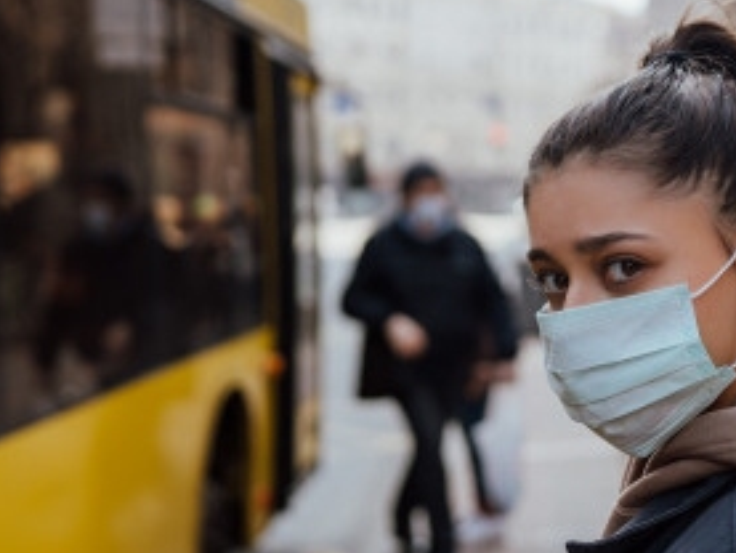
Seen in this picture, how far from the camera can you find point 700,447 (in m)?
1.48

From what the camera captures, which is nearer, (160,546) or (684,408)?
(684,408)

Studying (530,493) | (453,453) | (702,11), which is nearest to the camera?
(702,11)

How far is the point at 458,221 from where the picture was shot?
8512 millimetres

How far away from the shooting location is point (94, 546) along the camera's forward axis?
515 cm

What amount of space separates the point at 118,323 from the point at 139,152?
2.27 feet

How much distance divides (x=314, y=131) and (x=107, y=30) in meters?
4.30

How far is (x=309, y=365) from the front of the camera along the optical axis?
9.26m

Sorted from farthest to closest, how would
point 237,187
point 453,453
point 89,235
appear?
point 453,453 > point 237,187 > point 89,235

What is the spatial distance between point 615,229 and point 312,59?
8.14 meters

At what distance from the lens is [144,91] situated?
6.02 metres

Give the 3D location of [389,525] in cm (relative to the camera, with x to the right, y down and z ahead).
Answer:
(13, 149, 976)

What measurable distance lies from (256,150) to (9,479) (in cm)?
406

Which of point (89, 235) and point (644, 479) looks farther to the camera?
point (89, 235)

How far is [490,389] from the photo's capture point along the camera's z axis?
340 inches

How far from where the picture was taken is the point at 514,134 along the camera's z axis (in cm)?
5904

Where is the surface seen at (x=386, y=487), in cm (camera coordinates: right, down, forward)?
(13, 146, 1122)

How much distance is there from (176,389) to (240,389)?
1271mm

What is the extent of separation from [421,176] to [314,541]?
2523mm

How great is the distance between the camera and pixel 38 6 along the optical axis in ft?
15.8

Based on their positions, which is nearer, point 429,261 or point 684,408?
point 684,408

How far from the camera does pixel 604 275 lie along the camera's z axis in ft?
5.16

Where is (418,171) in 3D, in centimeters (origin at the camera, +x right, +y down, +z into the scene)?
(25, -52, 814)
